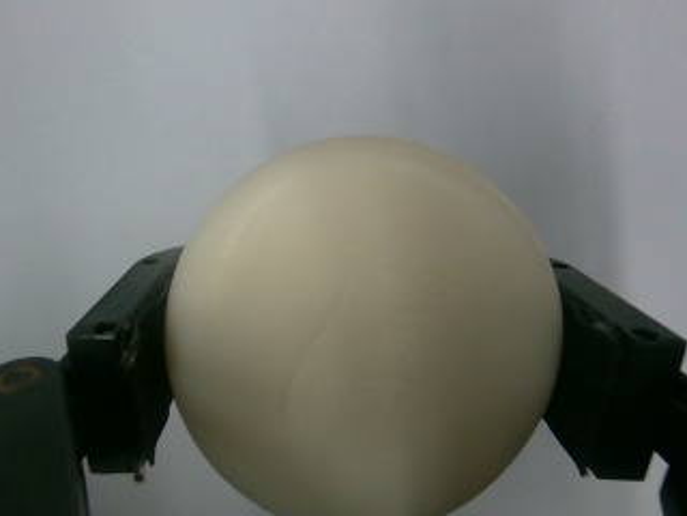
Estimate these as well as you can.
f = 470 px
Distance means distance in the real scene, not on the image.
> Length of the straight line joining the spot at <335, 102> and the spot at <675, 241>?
144 mm.
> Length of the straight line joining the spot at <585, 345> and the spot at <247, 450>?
53 mm.
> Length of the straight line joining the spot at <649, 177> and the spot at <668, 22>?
57 mm.
